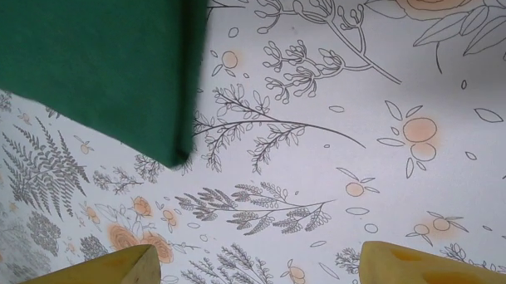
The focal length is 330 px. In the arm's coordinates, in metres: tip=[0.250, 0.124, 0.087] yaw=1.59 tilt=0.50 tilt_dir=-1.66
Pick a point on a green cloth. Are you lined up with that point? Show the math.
Green cloth: at (97, 16)
Where the gripper would land: (334, 153)
Offset right in the picture ≈ -0.137 m
Offset up in the picture ≈ 0.063 m
Picture right, in the arm's axes = (cos(yaw), sin(yaw)) = (cos(1.59), sin(1.59)) = (-0.019, 1.000)
Picture up, in the arm's axes = (-sin(yaw), cos(yaw)) = (-1.000, -0.019)
Move = offset right · picture right + offset up · picture up = -0.137 · (-0.019, 1.000) + 0.063 · (-1.000, -0.019) = (-0.060, -0.138) m
Goal = tip + move = (0.250, 0.124) + (-0.060, -0.138) = (0.190, -0.014) m
Distance to move = √((-0.060)² + (-0.138)²) = 0.150 m
Lined up (within 0.02 m)? 0.150 ≥ 0.02, so no
